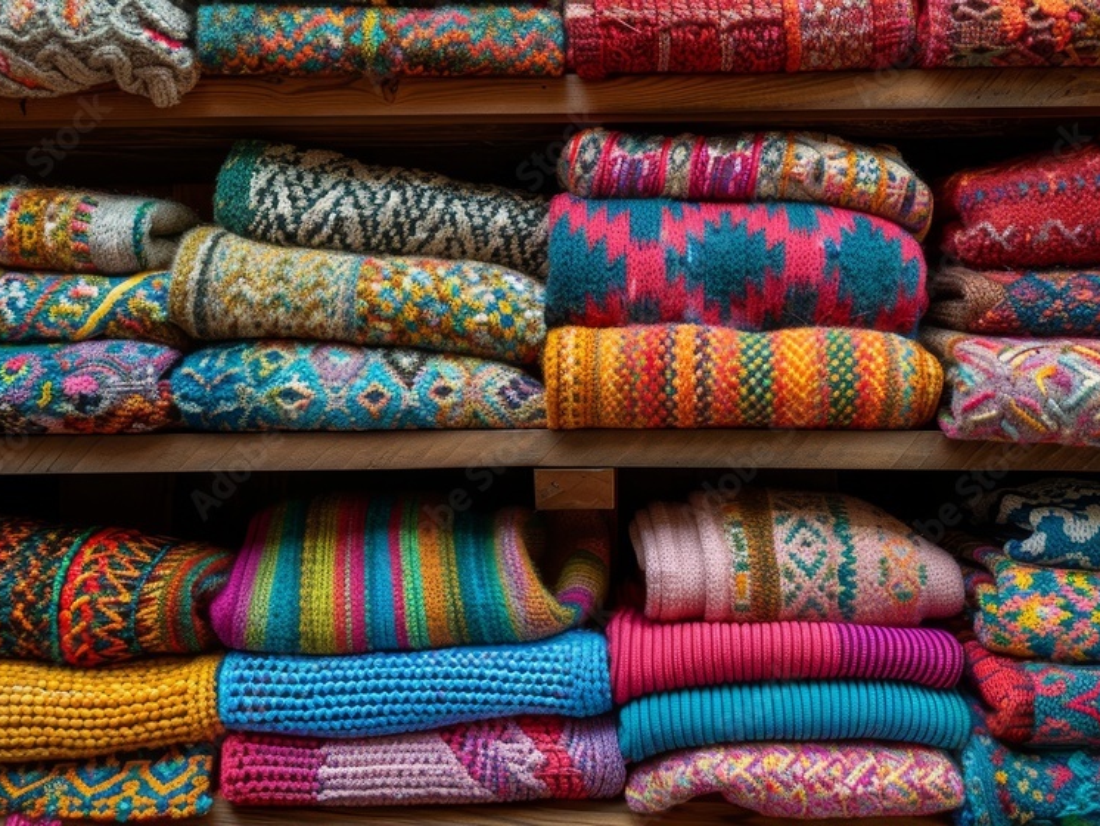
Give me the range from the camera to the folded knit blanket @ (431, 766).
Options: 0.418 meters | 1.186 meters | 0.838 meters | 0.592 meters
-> 0.838 meters
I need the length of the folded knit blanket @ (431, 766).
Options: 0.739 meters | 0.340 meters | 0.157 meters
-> 0.340 meters
